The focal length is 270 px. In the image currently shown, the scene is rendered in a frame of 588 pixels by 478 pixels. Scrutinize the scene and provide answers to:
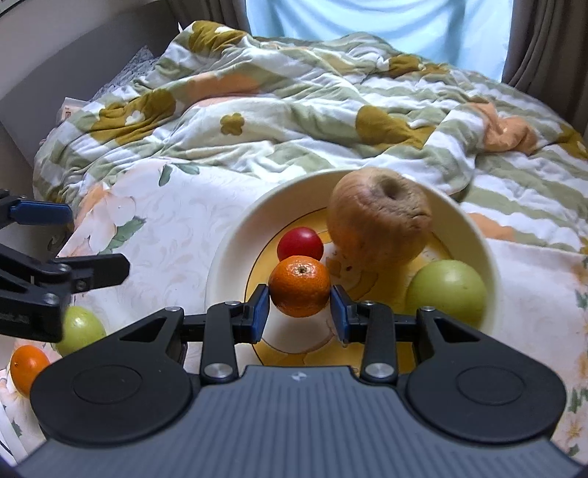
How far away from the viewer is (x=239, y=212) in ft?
0.807

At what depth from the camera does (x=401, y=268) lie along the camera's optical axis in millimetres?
187

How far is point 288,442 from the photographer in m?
0.037

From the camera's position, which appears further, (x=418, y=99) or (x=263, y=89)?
(x=263, y=89)

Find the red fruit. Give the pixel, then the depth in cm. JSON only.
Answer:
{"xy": [300, 243], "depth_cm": 18.4}

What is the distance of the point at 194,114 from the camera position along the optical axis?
65.5 centimetres

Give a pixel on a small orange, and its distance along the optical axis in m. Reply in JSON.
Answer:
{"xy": [300, 286], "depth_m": 0.130}

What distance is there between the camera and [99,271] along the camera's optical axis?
0.110m

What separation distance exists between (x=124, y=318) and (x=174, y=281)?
60 millimetres

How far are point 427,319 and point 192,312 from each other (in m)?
0.171

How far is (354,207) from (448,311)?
7.9 centimetres

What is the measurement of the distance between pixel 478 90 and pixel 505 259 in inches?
29.32

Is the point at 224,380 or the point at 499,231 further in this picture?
the point at 499,231

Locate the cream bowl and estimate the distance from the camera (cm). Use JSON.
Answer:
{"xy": [235, 235], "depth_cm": 19.1}

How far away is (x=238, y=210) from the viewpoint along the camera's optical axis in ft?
0.813

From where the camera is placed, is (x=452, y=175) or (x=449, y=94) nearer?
(x=452, y=175)

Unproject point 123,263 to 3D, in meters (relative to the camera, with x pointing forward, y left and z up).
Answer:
(0.129, 0.096, -0.021)

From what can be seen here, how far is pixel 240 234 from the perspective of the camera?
0.636ft

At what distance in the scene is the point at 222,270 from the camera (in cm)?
17.8

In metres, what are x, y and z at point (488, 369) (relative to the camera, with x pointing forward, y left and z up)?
(0.048, -0.047, -0.035)
